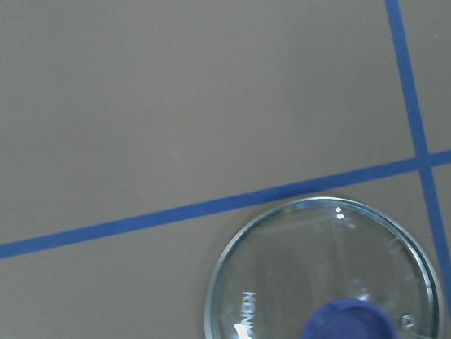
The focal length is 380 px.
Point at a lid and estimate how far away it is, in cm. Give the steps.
Pixel: (321, 267)
Endpoints: (216, 268), (431, 268)
Size in the image = 431 - 216 = 215 px
Real size ≈ 16.3 cm
Depth = focal length · real size / size in the image = 380 · 16.3 / 215 = 28.8 cm
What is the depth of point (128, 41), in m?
0.275
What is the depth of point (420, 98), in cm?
28.4
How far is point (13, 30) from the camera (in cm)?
27.2
